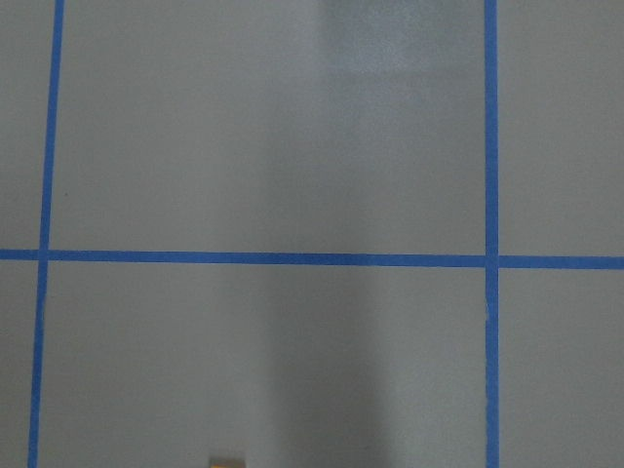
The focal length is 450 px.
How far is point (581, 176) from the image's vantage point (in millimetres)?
352

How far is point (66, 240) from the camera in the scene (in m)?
0.42

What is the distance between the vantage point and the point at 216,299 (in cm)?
39.2

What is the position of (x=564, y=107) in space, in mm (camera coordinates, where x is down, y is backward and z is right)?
(-99, -357, 199)

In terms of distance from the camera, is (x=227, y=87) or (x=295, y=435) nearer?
(x=295, y=435)

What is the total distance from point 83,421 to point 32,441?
0.06 m

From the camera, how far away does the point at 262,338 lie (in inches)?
15.11

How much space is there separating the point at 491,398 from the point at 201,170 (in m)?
0.31

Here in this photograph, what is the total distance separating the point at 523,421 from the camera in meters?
0.35

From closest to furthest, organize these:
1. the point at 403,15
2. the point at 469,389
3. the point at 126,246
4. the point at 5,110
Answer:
the point at 469,389, the point at 403,15, the point at 126,246, the point at 5,110

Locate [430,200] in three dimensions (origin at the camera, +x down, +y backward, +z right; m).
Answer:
(-0.026, -0.369, 0.096)

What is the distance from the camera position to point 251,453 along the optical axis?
14.95 inches

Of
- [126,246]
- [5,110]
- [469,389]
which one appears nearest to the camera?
[469,389]

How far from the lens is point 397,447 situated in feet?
1.19

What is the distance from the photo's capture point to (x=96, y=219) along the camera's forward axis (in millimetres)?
413

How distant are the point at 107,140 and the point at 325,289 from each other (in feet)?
0.80

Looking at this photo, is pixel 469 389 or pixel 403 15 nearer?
pixel 469 389

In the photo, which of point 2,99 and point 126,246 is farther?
point 2,99

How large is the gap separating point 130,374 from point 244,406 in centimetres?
10.7

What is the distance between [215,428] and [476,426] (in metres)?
0.21

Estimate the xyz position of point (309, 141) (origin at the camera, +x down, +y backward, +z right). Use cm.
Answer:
(-7.8, -38.7, -0.3)

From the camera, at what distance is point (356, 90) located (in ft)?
1.26

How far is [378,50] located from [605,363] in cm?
30.7
